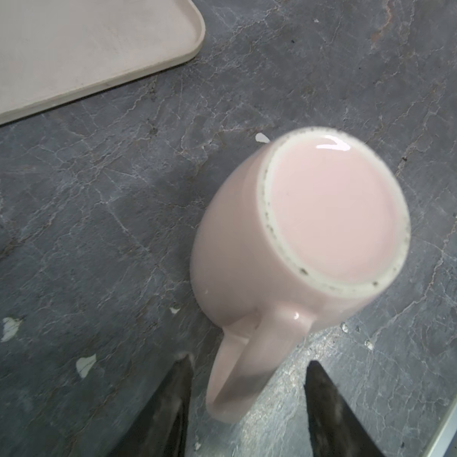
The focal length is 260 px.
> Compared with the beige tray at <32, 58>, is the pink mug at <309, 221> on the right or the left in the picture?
right
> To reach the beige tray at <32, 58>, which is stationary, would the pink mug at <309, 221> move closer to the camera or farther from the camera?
farther
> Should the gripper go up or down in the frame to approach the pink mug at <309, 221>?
up
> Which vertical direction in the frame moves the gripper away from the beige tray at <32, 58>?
down
